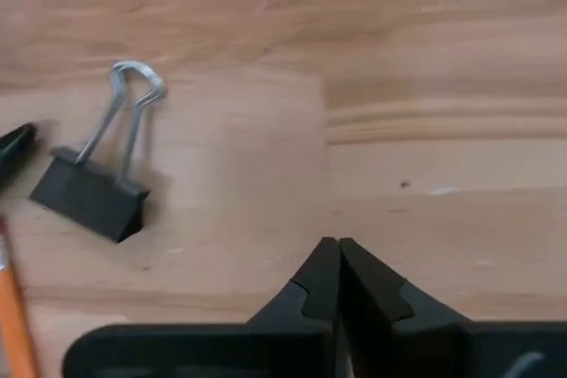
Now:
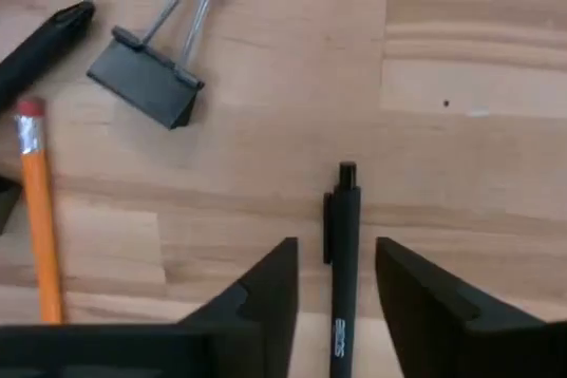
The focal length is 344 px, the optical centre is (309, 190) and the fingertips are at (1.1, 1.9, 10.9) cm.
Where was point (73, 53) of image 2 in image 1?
[26, 169]
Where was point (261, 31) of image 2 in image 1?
[201, 132]
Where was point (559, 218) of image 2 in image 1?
[554, 293]
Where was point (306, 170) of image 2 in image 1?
[265, 265]
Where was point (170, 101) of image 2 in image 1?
[115, 214]
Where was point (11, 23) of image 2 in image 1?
out of view
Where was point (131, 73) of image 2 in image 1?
[73, 191]
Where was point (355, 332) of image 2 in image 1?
out of view
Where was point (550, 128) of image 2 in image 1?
[527, 199]
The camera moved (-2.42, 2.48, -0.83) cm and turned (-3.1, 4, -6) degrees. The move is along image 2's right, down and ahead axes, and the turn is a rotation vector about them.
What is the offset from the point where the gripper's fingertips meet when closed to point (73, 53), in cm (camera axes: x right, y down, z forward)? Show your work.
In image 1: (26, 169)
Lens distortion: small
With the camera's turn undone = (26, 169) rotated by (3.1, -4, 6) degrees = (-14, 115)
Disparity in x = -14 - 73 = -87 px
Pixels from centre = -14 - 309 = -323 px
Depth = (focal length * move right - pixels from centre * move ahead) / disparity = (344 * (-2.42) - (-323) * (-0.83)) / (-87) = (-832.48 - 268.09) / (-87) = -1100.57 / (-87) = 12.7 cm
Right of the camera ~ -8.9 cm
Down from the camera ~ -5.1 cm
Offset = (right, down, depth) - fingertips = (-8.9, -5.1, 12.7) - (1.1, 1.9, 10.9) = (-10.0, -7.0, 1.8) cm
If I closed now, would that point be between the fingertips? no
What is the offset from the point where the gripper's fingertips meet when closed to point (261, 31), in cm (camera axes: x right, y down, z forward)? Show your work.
In image 1: (201, 132)
Lens distortion: small
With the camera's turn undone = (201, 132) rotated by (3.1, -4, 6) degrees = (181, 98)
Disparity in x = 181 - 261 = -80 px
Pixels from centre = 181 - 309 = -128 px
Depth = (focal length * move right - pixels from centre * move ahead) / disparity = (344 * (-2.42) - (-128) * (-0.83)) / (-80) = (-832.48 - 106.24) / (-80) = -938.72 / (-80) = 11.7 cm
Right of the camera = (x - centre x) * depth / focal length = (261 - 309) * 11.7 / 344 = -1.6 cm
Down from the camera = (y - centre y) * depth / focal length = (31 - 190) * 11.7 / 344 = -5.4 cm
Offset = (right, down, depth) - fingertips = (-1.6, -5.4, 11.7) - (1.1, 1.9, 10.9) = (-2.7, -7.3, 0.8) cm
If I closed now, would that point be between the fingertips? no
